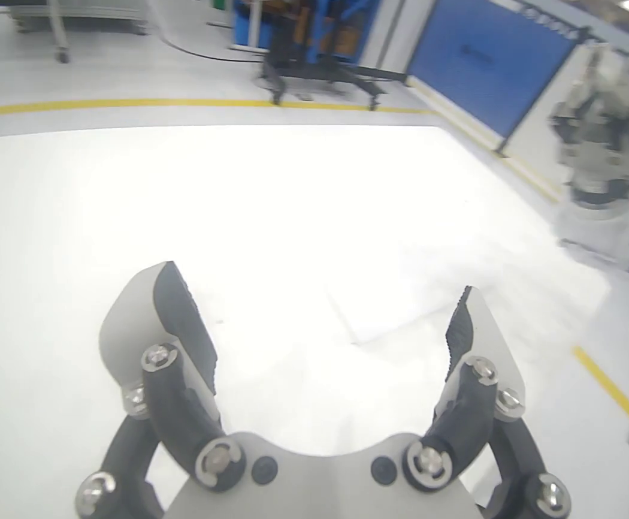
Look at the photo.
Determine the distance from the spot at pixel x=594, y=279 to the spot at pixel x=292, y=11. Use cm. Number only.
322.3
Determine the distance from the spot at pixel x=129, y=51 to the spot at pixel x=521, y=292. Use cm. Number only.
306.4
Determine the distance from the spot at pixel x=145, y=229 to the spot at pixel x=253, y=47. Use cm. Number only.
320.3
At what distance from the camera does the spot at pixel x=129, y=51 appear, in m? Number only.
2.265
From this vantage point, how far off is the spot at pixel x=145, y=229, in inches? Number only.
13.2
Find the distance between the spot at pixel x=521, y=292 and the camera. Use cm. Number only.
45.1
